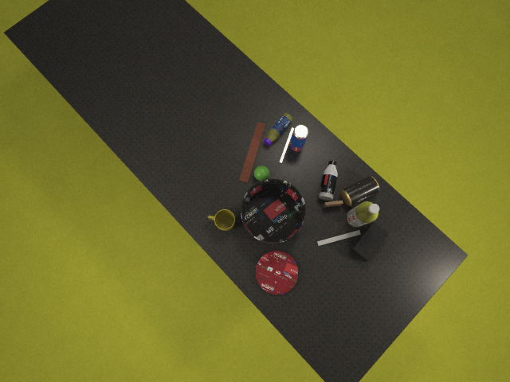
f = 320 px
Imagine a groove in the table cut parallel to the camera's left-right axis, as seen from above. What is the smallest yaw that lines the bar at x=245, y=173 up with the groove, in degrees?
74°.
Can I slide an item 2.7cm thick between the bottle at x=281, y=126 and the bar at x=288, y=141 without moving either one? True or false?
False.
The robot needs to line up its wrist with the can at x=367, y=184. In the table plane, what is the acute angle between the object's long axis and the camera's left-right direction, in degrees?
26°.
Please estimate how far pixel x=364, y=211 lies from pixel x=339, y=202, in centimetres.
14.2cm.
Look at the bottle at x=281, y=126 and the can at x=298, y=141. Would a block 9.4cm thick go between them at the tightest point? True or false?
False.
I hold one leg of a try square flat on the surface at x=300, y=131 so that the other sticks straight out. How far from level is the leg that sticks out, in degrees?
89°.
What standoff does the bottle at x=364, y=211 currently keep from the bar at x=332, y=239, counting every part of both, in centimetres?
1.1cm.
